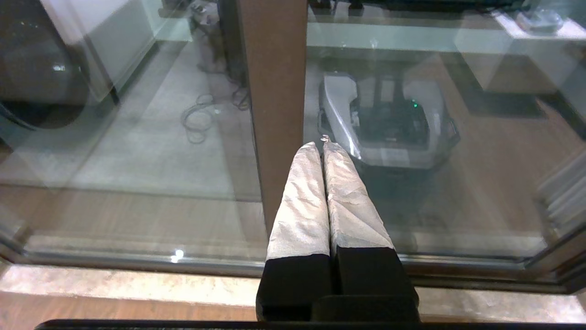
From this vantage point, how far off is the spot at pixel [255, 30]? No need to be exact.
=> 16 centimetres
